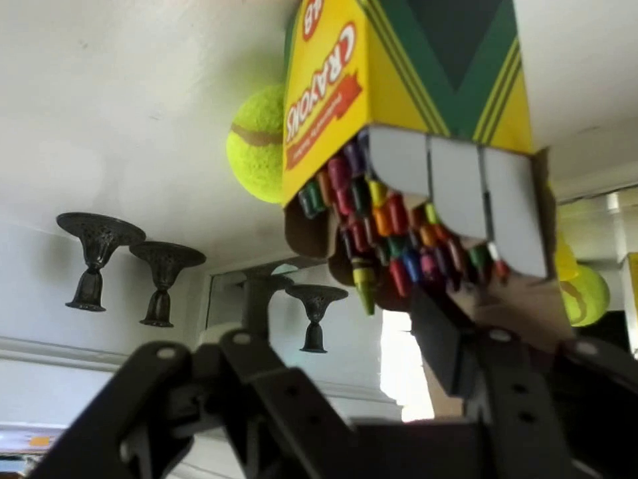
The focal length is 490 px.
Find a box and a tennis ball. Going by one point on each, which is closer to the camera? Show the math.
Box: at (407, 74), depth ≈ 13.1 cm
Tennis ball: at (253, 144), depth ≈ 24.1 cm
Comparison: 13.1 < 24.1
Answer: box
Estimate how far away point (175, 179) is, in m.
0.392
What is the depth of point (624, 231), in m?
0.390
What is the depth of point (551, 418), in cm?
8.7
